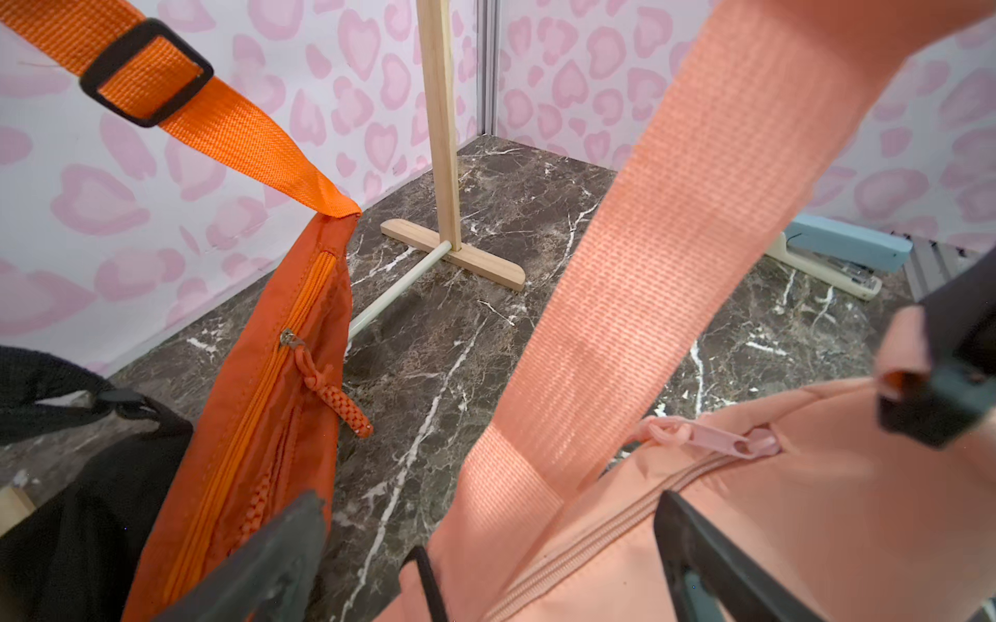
The sideways and vertical offset from the gripper's axis to the strap at x=226, y=117 is 142 mm to the left and 90 mm up.
The left-right offset of the orange bag at x=261, y=454 with respect to the end effector is 143 mm to the left.
